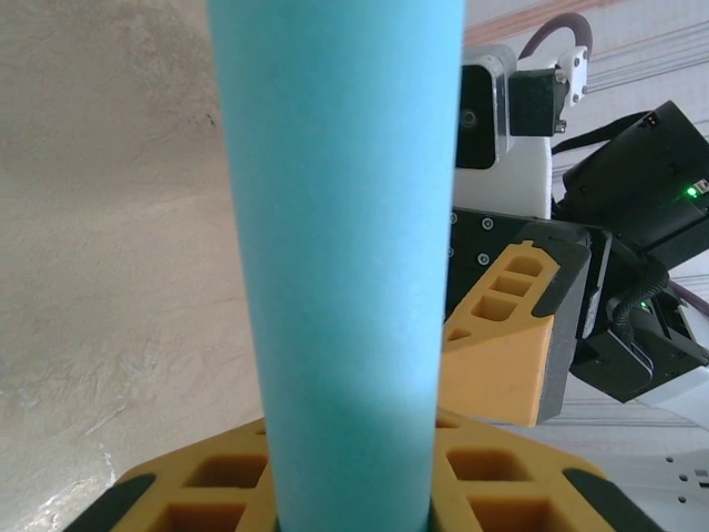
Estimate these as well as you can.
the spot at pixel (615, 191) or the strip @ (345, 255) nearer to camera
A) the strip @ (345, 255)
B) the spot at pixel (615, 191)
A
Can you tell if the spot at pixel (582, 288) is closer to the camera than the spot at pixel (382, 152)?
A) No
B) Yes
A
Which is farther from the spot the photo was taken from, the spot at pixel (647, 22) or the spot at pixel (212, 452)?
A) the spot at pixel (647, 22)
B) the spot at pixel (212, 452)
A
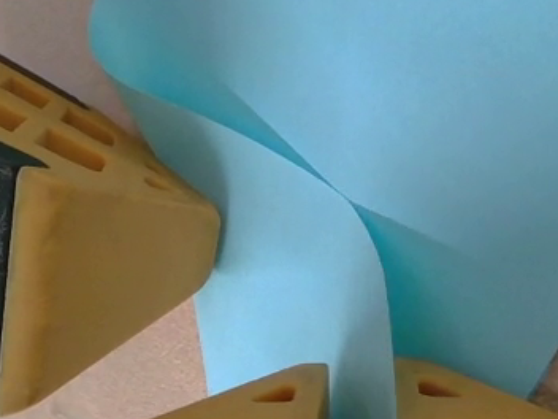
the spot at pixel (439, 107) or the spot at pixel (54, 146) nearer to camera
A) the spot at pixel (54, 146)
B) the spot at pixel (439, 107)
B
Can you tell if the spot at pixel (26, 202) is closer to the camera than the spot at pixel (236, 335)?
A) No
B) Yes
B
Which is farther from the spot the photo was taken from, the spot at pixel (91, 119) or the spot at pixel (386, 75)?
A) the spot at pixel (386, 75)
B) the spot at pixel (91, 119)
B
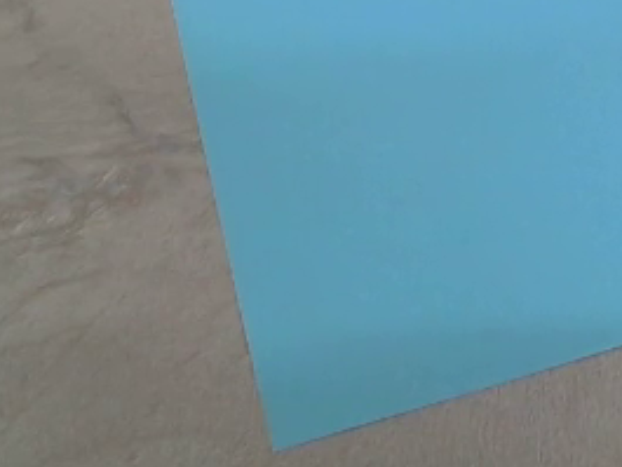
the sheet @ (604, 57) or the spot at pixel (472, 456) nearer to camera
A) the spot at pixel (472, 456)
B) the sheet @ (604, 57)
A
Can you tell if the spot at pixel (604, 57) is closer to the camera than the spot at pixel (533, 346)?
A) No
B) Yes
A
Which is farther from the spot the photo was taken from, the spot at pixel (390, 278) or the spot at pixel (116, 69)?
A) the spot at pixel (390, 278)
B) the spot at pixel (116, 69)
B
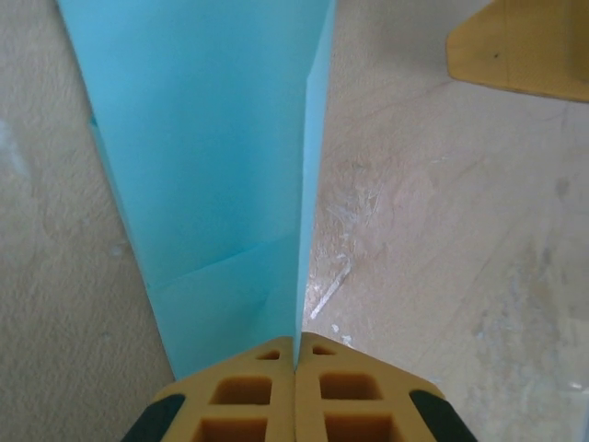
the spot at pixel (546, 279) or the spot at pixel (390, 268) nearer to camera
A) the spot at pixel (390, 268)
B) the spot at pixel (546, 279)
A
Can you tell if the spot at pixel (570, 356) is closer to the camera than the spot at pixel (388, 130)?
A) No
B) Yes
A
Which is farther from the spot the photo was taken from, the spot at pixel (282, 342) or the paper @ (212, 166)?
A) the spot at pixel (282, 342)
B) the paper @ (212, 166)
B
